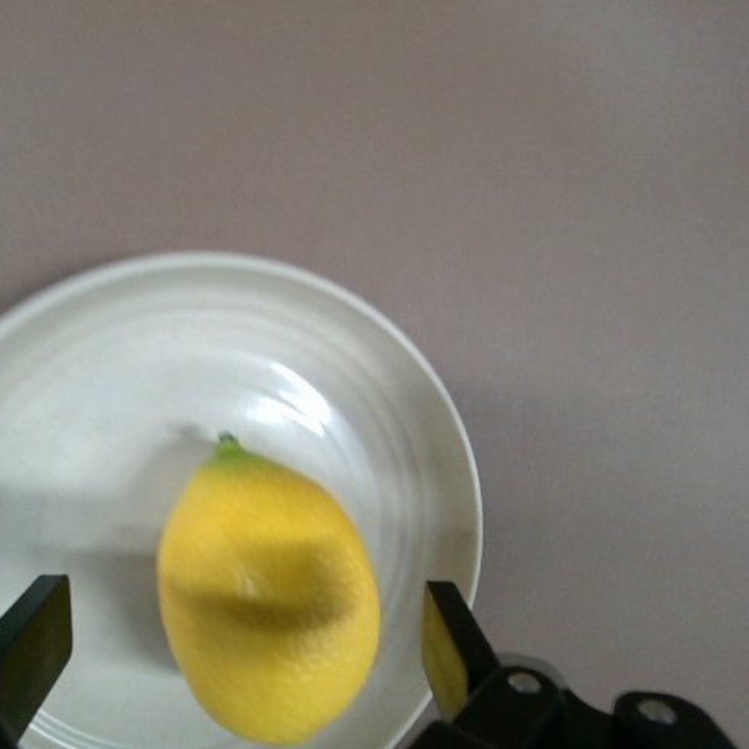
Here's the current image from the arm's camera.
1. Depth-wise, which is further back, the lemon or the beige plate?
the beige plate
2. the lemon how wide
about 2.7 in
